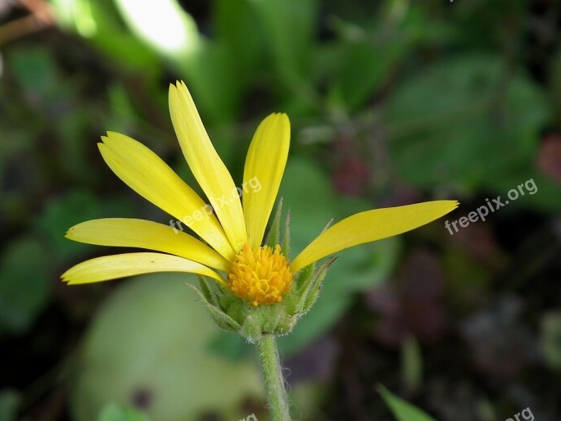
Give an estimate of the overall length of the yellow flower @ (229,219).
roughly 5.3 cm

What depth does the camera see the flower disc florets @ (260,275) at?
roughly 15.5 cm

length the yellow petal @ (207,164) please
roughly 2.5 cm

